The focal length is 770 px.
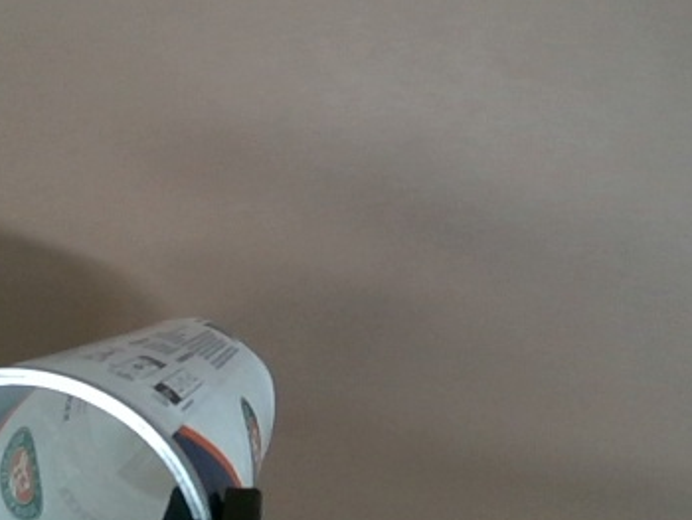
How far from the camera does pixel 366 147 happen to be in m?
0.411

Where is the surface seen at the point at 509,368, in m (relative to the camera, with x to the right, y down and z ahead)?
(0.101, 0.069, 0.496)

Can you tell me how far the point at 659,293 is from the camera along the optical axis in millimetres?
525

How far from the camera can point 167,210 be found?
0.379 m

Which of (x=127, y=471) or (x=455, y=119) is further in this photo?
(x=455, y=119)

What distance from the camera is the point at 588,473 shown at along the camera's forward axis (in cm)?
55.3

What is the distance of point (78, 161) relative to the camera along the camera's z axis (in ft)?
1.166

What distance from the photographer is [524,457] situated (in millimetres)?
525

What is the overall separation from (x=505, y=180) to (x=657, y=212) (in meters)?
0.117

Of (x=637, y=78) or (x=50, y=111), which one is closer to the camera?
(x=50, y=111)

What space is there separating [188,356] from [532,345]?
33.5 cm

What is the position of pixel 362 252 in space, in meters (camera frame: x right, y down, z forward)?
(0.008, -0.004, 0.430)

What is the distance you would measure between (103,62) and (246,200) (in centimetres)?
9.8

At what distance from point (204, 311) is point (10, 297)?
99mm

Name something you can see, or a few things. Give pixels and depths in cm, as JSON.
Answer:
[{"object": "can", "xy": [50, 493], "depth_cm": 18.6}]

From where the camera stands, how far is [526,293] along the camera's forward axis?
0.482 m

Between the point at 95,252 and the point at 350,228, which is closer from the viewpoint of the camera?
the point at 95,252

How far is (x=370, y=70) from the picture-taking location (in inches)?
15.72
